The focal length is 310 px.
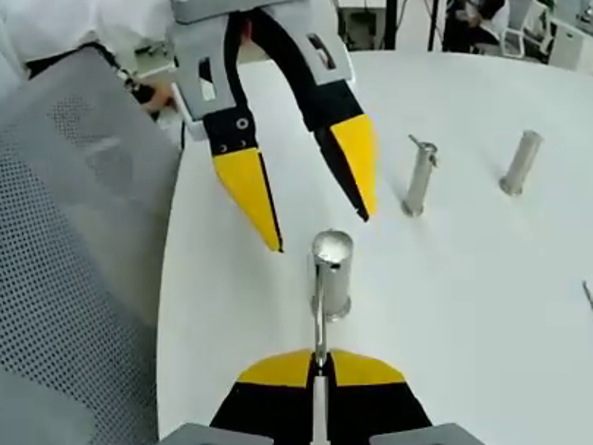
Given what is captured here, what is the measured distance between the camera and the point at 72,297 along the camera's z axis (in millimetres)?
170

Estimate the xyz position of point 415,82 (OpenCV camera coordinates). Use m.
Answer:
(0.185, -0.218, 0.429)

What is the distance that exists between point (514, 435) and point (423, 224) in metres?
0.175

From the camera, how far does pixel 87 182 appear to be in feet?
0.690

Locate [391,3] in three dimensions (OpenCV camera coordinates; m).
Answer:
(0.270, -0.627, 0.705)

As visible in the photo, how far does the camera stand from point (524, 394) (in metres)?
0.135

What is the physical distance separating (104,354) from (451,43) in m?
2.615

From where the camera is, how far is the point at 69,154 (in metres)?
0.198

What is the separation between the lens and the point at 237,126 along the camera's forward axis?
0.448ft

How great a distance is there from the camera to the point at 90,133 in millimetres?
222

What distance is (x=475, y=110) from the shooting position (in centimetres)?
36.5

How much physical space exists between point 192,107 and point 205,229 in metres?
0.131

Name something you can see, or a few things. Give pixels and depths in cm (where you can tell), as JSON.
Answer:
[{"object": "thin cotter pin", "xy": [318, 331]}, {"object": "short upright metal pin", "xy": [330, 274], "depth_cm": 14.9}]

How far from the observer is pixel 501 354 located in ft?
0.514

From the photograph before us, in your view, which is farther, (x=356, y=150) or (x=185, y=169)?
(x=185, y=169)

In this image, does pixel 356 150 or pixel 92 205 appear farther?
pixel 92 205

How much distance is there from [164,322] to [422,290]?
6.98 inches

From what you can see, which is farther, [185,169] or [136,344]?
[185,169]
